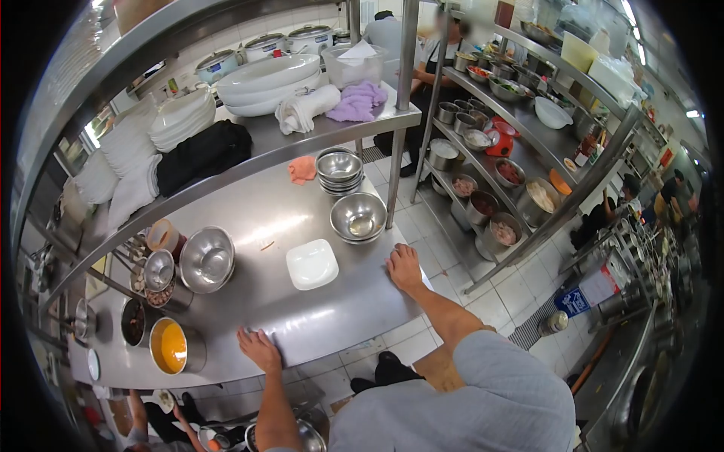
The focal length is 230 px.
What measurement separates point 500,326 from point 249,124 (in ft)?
6.319

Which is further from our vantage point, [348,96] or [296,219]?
[296,219]

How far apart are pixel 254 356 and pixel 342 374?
98.3 centimetres

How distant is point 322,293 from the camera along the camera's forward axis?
28.06 inches

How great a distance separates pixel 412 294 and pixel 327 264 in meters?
0.270

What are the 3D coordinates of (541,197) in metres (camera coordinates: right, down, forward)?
(0.755, -0.122, 0.777)

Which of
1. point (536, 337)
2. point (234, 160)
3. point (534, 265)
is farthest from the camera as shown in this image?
point (534, 265)

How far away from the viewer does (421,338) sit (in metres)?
1.249

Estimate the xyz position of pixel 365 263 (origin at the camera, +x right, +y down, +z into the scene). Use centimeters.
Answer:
(0.1, 12.2, 74.9)

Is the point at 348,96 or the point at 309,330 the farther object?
the point at 309,330

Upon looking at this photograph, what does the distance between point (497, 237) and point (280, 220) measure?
41.21 inches

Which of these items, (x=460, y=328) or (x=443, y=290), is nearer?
(x=460, y=328)

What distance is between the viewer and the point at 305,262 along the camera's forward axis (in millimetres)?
691

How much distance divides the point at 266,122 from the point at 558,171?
3.001 ft

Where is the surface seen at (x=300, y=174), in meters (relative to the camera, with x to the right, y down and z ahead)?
(-0.273, -0.219, 0.935)

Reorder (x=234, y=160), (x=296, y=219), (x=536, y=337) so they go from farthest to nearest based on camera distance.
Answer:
1. (x=536, y=337)
2. (x=296, y=219)
3. (x=234, y=160)

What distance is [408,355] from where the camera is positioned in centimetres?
129.2

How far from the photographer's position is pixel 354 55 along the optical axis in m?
0.427

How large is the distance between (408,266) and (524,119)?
823 mm

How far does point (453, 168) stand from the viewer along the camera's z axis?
58.52 inches

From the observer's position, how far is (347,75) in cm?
41.1

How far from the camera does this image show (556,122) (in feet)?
2.158

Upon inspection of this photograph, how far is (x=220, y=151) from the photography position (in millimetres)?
306
